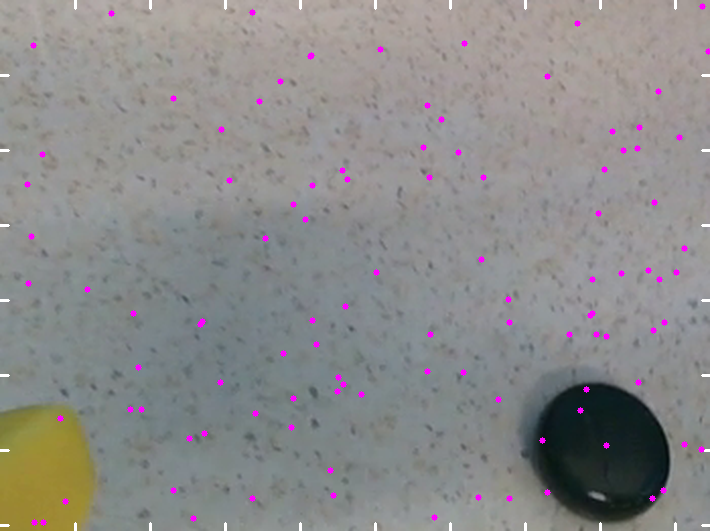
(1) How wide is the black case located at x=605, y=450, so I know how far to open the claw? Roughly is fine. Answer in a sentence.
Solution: My estimate is 5 cm.
